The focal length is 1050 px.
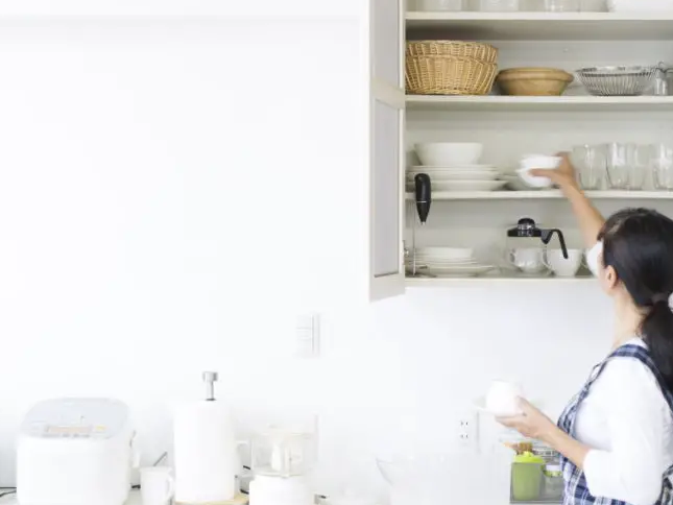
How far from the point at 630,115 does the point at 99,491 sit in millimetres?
1796

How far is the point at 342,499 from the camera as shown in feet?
9.57

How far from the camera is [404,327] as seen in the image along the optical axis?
309cm

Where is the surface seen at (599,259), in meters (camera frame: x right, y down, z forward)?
(0.56, 0.01, 2.25)

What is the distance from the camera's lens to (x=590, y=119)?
3025 millimetres

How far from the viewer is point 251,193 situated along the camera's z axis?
3086 mm

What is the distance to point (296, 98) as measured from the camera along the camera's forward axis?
3.08 metres

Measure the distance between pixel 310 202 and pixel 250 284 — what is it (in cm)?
30

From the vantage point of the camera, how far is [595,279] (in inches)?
109

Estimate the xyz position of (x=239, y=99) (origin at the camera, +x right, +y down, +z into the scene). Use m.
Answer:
(-0.28, -0.45, 3.08)

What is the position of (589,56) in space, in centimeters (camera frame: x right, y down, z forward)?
(73, -57, 303)

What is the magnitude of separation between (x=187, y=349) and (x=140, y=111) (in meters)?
0.71

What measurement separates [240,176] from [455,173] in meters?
0.65

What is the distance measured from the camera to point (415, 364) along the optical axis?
3089mm

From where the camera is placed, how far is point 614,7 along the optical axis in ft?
9.31

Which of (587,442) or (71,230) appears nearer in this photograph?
(587,442)

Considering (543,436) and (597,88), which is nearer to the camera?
(543,436)

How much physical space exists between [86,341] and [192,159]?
620 millimetres

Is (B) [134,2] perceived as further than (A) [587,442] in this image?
Yes

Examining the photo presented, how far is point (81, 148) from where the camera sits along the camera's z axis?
3088 mm

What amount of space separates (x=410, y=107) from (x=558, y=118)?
0.45m
